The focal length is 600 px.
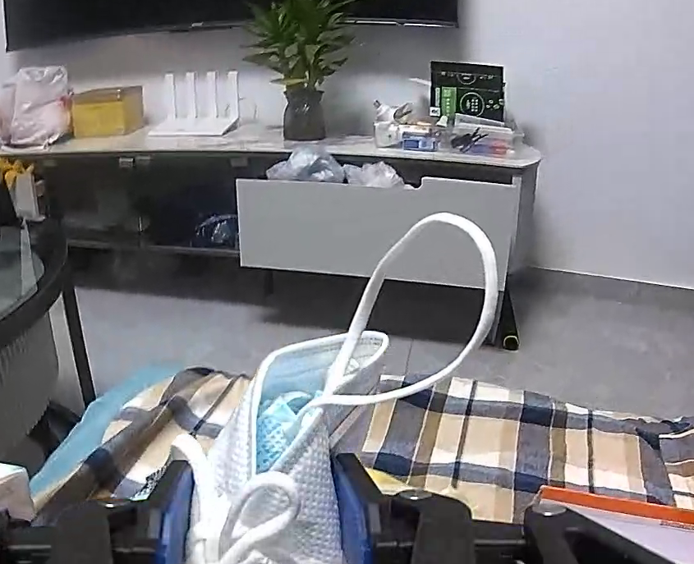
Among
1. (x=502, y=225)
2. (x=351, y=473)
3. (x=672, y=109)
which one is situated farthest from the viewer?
(x=672, y=109)

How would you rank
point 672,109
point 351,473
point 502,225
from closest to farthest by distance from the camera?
point 351,473 → point 502,225 → point 672,109

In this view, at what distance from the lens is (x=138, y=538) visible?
8.7 cm

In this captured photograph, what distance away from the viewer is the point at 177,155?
50.51 inches

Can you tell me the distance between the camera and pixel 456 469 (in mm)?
415

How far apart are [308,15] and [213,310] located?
0.715 metres

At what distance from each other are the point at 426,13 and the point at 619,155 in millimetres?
579

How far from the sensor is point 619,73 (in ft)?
4.391

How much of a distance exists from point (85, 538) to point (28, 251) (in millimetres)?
692

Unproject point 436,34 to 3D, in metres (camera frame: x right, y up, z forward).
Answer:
(0.228, 0.595, 1.392)

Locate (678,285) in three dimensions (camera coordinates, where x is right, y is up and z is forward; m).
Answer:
(0.903, 0.005, 1.494)

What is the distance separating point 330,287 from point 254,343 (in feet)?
1.060

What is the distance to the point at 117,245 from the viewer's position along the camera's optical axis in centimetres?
139.3

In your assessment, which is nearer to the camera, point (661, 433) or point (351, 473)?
point (351, 473)

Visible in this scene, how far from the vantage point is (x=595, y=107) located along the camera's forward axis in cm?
138.4

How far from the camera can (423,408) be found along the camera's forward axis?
47.1 centimetres

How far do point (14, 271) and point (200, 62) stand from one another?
1044 millimetres

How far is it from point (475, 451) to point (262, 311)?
3.443 feet

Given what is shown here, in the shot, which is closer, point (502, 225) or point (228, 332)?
point (502, 225)

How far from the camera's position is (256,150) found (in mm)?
1247

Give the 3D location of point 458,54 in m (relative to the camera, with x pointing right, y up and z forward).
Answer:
(0.280, 0.547, 1.403)

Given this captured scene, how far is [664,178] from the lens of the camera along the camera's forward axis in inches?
55.25
